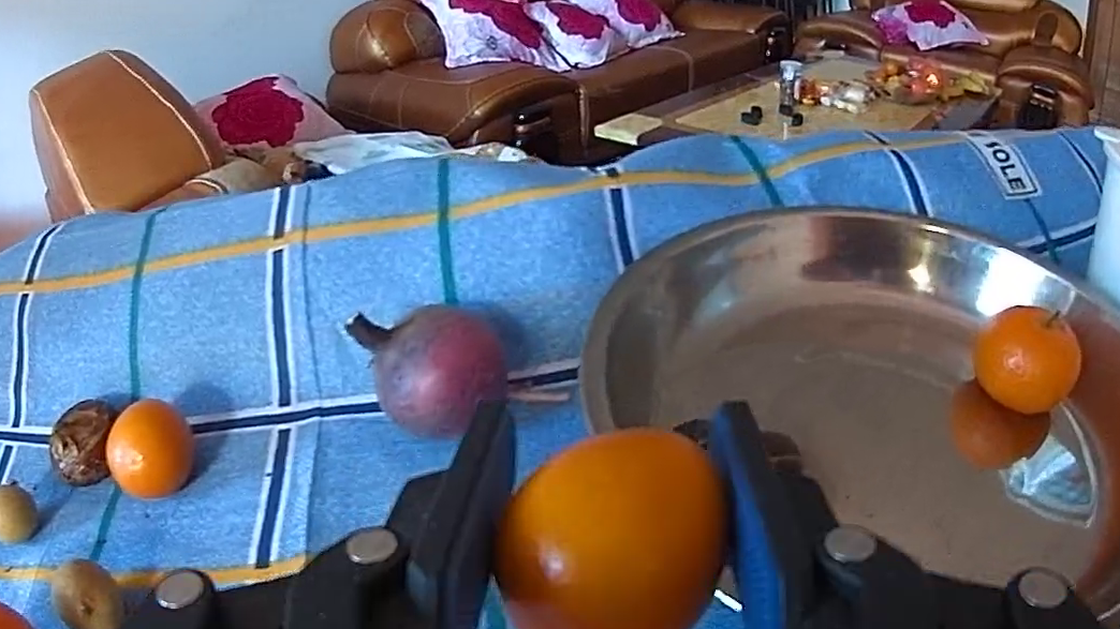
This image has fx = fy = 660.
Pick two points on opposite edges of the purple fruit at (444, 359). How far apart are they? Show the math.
True size ≈ 4.9 cm
Edge pixels: (374, 391), (499, 335)
Size in the image = √((499 - 374)² + (391 - 335)²) = 137 px
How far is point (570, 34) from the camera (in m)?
2.44
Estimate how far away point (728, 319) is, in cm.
27.6
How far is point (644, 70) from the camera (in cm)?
248.0
